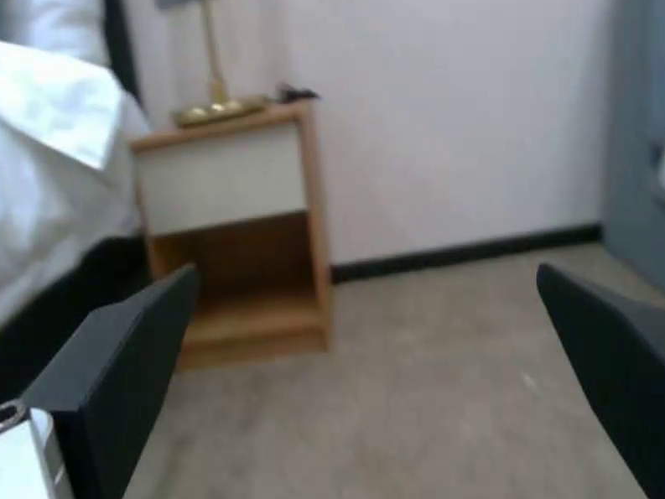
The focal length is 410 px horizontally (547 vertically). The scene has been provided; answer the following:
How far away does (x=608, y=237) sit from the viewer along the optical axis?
1.173 meters

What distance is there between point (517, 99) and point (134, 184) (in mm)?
1001

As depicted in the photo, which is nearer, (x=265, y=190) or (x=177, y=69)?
(x=265, y=190)

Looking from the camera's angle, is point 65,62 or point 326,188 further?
point 326,188

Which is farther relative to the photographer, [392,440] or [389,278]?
[389,278]

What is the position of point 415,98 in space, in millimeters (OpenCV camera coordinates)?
(232, -317, 1158)

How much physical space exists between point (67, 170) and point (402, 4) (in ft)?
2.802

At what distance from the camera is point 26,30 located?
901 millimetres

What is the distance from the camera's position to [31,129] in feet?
2.015

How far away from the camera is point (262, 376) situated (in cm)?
94.6

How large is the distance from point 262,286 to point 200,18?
57.5 centimetres

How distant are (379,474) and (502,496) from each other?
0.623 feet

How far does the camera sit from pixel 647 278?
1.004 m

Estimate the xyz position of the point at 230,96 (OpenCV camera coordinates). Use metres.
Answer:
(-0.293, -0.328, 1.178)

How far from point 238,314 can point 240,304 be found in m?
0.046

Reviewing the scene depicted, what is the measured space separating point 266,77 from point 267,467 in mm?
791

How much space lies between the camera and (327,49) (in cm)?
113.7

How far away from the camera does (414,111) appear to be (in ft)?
3.827

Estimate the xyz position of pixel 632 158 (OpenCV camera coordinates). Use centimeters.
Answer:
(74.9, -17.1, 102.2)

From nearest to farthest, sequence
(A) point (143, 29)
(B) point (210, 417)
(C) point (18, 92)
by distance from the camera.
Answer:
(C) point (18, 92) < (B) point (210, 417) < (A) point (143, 29)

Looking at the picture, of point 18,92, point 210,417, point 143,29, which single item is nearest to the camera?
point 18,92

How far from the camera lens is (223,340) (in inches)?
39.19

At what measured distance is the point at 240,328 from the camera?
1007 millimetres
